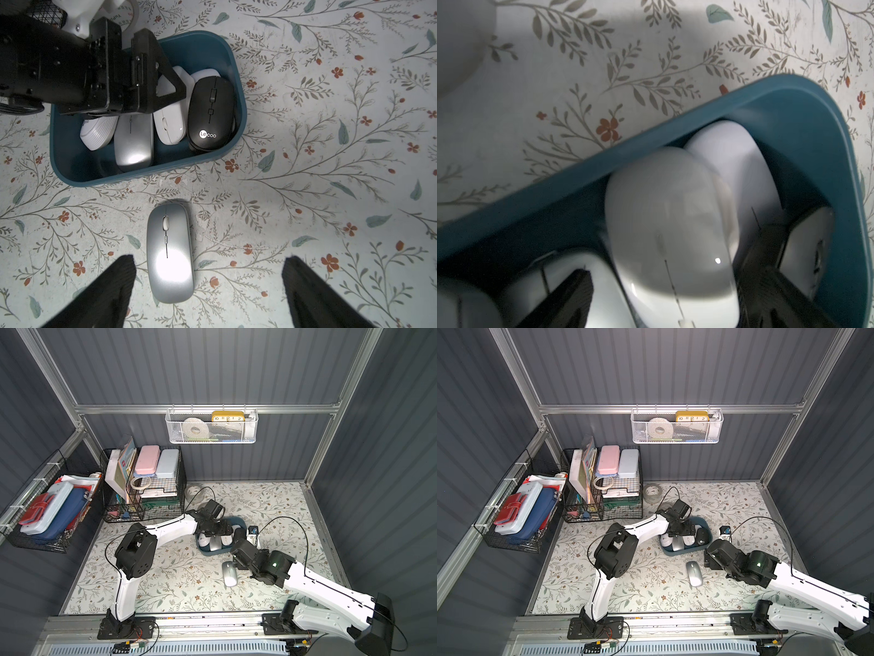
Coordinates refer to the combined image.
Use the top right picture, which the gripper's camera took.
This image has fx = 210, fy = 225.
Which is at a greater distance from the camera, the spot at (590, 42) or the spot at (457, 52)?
spot at (590, 42)
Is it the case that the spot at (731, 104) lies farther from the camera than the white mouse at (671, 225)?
no
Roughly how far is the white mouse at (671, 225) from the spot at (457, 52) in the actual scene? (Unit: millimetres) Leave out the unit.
108
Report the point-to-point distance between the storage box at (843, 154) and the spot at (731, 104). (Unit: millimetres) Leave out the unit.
76
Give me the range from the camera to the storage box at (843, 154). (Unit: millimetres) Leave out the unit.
99
